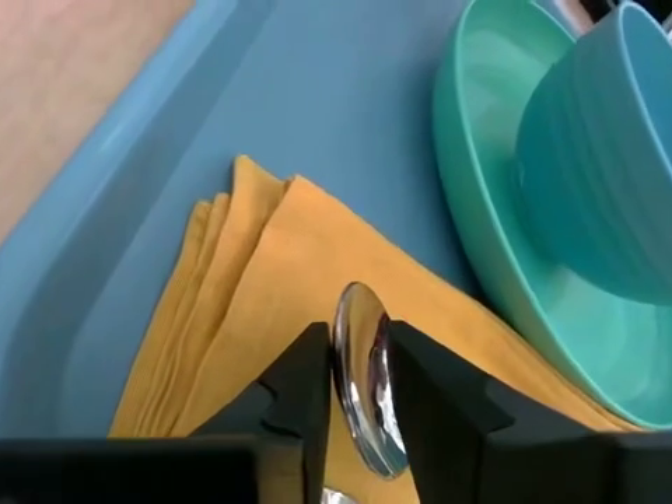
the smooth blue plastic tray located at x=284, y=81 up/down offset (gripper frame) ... up: 2.3 inches
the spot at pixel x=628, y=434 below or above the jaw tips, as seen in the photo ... below
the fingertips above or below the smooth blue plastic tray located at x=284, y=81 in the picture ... below
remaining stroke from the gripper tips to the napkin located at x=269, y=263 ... 1.0 inches
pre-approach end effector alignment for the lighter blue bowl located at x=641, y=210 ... right: 4.7 inches, then up: 0.5 inches
